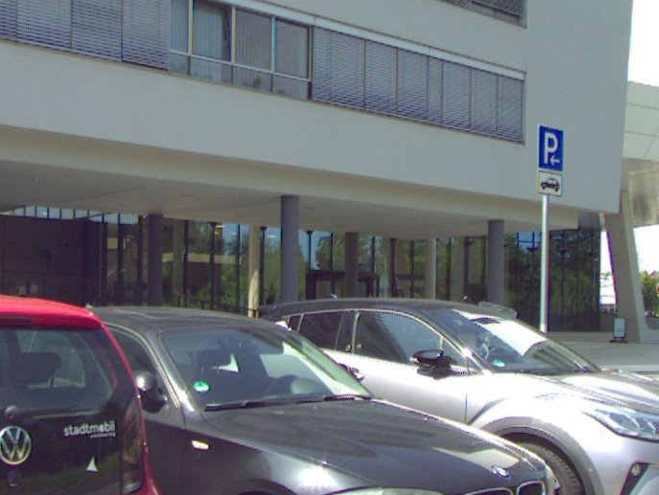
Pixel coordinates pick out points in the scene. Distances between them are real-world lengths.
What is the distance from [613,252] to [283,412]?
44772mm

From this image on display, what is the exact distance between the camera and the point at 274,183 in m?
22.9

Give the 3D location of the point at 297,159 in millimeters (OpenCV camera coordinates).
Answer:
(-797, -1962, 22467)

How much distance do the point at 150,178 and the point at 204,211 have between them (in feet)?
22.6

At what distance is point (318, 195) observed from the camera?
2449 cm

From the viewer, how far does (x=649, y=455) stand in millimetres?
5935

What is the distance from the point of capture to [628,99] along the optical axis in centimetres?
3299

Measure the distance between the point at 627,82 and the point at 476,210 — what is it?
794 cm

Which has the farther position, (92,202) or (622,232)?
(622,232)

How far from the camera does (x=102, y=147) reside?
64.0 ft

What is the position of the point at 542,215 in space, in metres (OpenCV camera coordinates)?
(6.28, -0.87, 30.64)

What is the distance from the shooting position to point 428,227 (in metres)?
33.4

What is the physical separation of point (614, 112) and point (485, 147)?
6.85 m

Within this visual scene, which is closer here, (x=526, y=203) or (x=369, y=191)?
(x=369, y=191)

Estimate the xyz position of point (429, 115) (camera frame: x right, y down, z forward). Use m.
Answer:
(2.50, -3.28, 26.07)

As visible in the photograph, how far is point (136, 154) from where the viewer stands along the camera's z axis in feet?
65.9

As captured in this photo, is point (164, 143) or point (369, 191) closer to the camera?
point (164, 143)

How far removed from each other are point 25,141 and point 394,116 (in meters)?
10.2

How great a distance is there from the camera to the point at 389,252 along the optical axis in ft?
188

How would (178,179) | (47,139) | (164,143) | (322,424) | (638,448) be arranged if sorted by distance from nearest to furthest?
(322,424) → (638,448) → (47,139) → (164,143) → (178,179)

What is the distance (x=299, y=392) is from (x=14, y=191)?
19270mm

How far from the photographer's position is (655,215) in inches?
2234

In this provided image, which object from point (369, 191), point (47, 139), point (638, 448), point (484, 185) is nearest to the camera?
point (638, 448)
